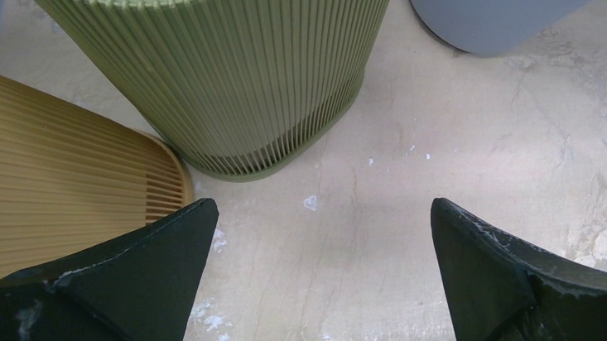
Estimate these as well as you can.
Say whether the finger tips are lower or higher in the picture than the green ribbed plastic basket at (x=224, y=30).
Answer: lower
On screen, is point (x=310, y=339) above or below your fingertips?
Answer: below
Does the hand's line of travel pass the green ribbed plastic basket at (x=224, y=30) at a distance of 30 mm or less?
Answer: no
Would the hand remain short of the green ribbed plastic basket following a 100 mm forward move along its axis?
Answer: no
